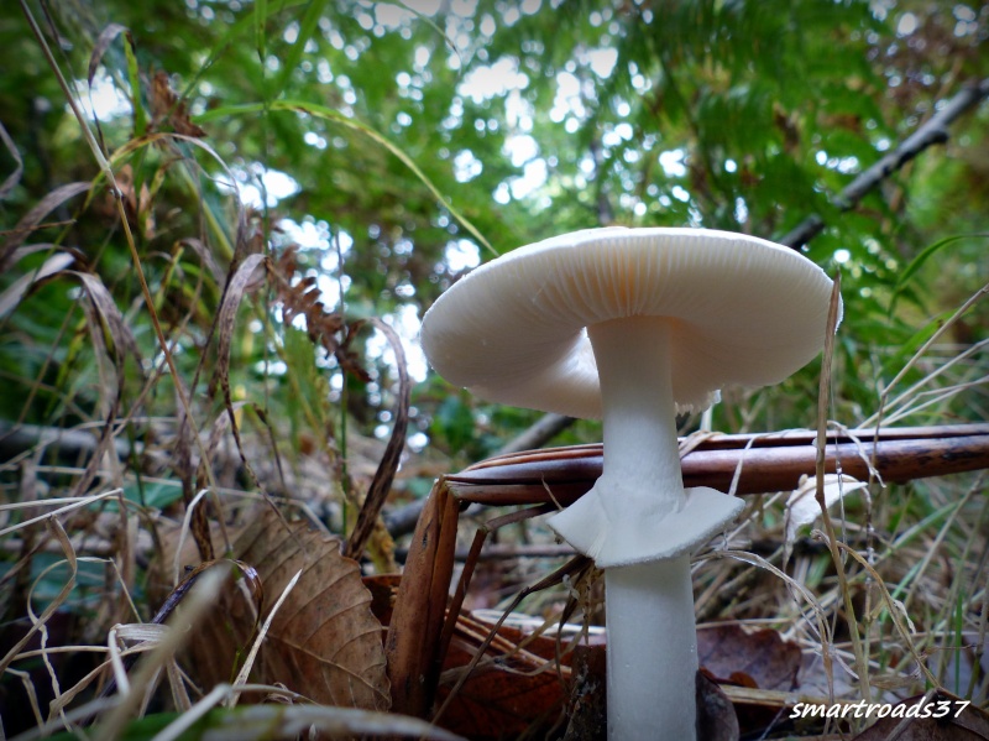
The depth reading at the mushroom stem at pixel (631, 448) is 14.3 cm.
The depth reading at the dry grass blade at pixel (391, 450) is 16.4 cm.
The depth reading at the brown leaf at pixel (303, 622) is 14.7 cm.
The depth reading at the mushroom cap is 13.0 cm.
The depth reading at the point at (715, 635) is 19.3 cm.
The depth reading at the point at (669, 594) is 13.8 cm.
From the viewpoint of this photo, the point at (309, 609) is 14.7 cm away.
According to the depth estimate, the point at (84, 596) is 20.8 cm from the camera.
